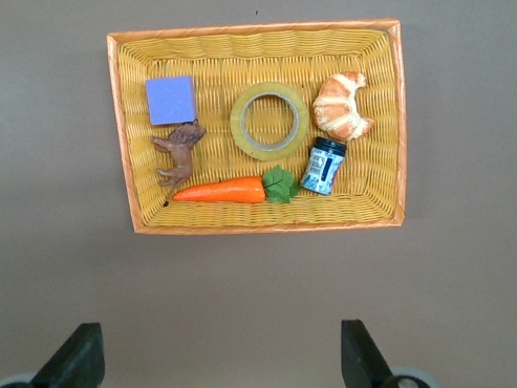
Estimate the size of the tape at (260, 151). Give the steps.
True size ≈ 10.9 cm
Edge pixels: (270, 82), (270, 159)
Size in pixels = 159 - 82 = 77 px
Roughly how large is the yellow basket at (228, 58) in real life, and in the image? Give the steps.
True size ≈ 39.5 cm
Edge pixels: (118, 136), (405, 121)
Size in pixels = sqrt((405 - 118)^2 + (136 - 121)^2) = 287 px
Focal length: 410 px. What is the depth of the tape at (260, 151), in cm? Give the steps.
Depth = focal length * true size / size in pixels = 410 * 10.9 / 77 = 58.0 cm
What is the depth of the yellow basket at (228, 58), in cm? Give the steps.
Depth = focal length * true size / size in pixels = 410 * 39.5 / 287 = 56.4 cm
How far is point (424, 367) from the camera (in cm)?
68.7
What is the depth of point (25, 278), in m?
0.674
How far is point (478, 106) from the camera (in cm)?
60.8
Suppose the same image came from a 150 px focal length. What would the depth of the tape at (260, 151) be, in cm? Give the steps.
Depth = focal length * true size / size in pixels = 150 * 10.9 / 77 = 21.2 cm
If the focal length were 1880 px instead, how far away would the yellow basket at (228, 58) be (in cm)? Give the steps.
Depth = focal length * true size / size in pixels = 1880 * 39.5 / 287 = 258.7 cm
